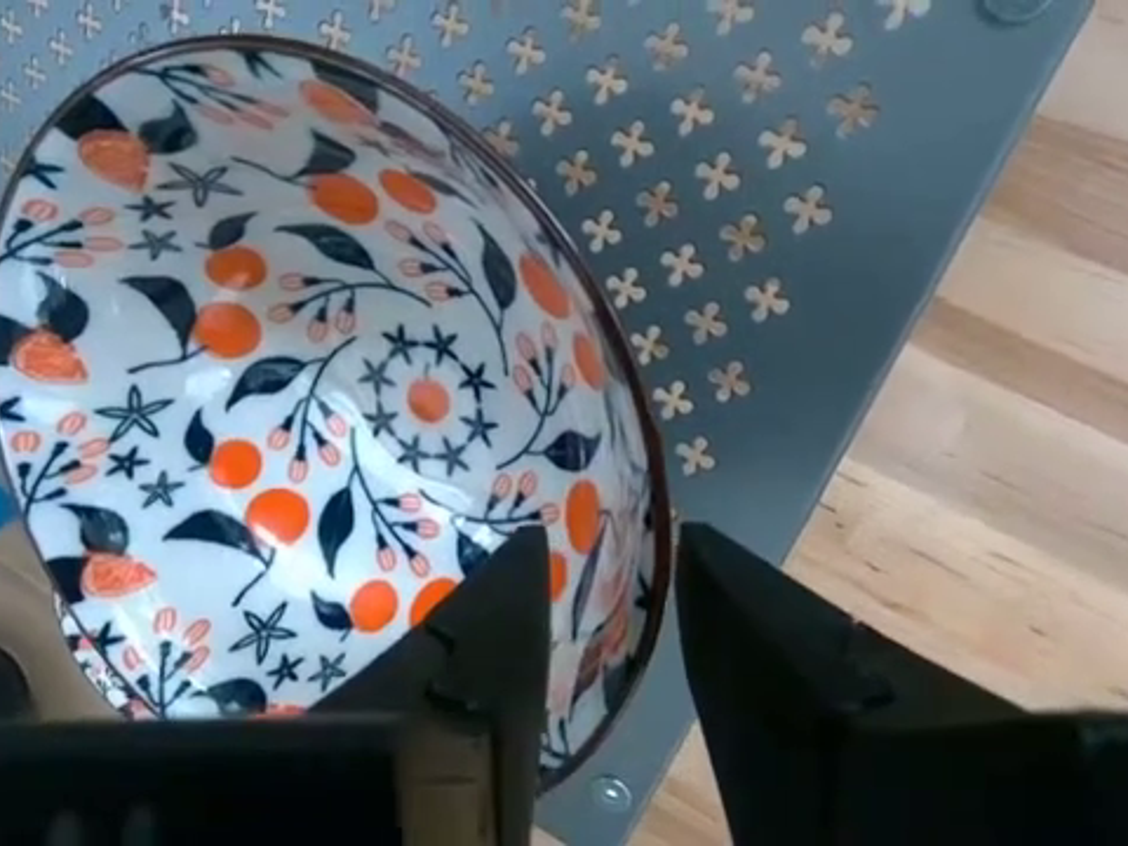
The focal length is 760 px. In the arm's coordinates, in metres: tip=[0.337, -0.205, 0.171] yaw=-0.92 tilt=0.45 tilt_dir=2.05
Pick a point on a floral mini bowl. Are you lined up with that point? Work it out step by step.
Floral mini bowl: pixel (316, 377)
Spot straight below the gripper: (695, 471)
Offset right in the image ≈ -0.071 m
Offset up in the image ≈ 0.016 m
Image right, in the arm's axes = (cos(yaw), sin(yaw)) = (cos(-0.92), sin(-0.92)) = (0.606, -0.796)
Image up, in the arm's axes = (-sin(yaw), cos(yaw)) = (0.796, 0.606)
Move = offset right × image right + offset up × image up = -0.071 × (0.606, -0.796) + 0.016 × (0.796, 0.606) = (-0.030, 0.066) m
Goal = tip + move = (0.337, -0.205) + (-0.030, 0.066) = (0.307, -0.139) m
Length of the move = √((-0.030)² + 0.066²) = 0.072 m
Lined up (within 0.02 m)? 0.072 ≥ 0.02, so no
